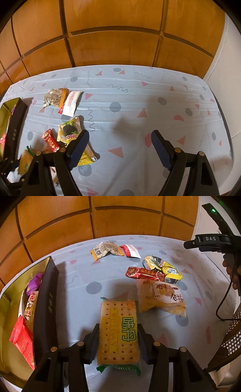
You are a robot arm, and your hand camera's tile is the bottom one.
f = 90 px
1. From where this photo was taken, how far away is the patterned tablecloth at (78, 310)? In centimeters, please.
14.3 centimeters
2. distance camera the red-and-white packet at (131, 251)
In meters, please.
0.236 meters
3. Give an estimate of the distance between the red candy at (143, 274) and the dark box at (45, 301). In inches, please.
7.2 inches
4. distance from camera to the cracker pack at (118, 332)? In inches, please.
4.0 inches
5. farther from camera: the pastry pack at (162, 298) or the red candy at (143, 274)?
The red candy
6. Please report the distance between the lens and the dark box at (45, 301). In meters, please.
0.110 meters
